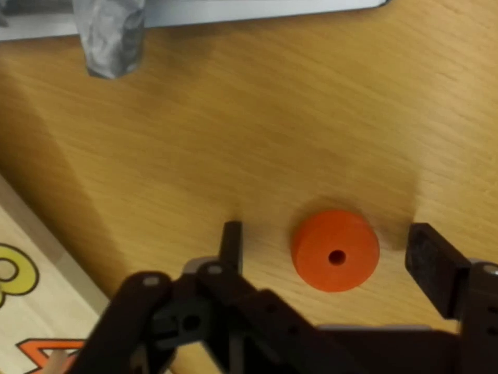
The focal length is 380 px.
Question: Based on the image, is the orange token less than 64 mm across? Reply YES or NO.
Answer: YES

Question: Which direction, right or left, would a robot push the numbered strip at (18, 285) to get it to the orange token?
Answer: Right

